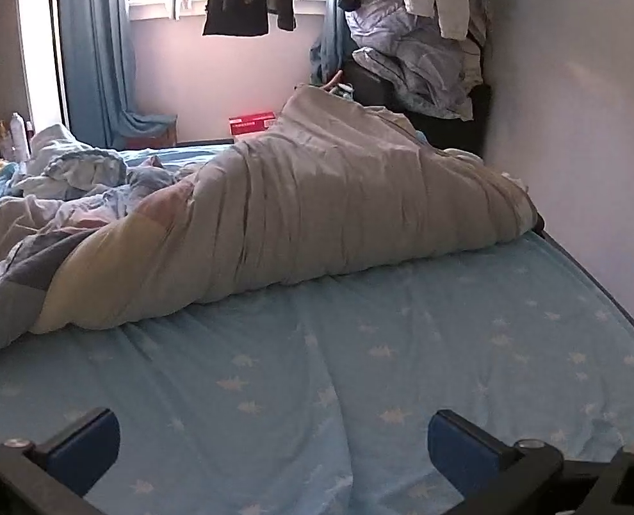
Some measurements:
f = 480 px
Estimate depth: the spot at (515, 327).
82.1 centimeters

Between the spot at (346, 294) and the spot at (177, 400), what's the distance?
36.8 centimeters

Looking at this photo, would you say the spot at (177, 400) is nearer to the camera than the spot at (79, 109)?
Yes

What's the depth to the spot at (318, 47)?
259.9 centimeters

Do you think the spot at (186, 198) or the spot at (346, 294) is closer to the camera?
The spot at (186, 198)

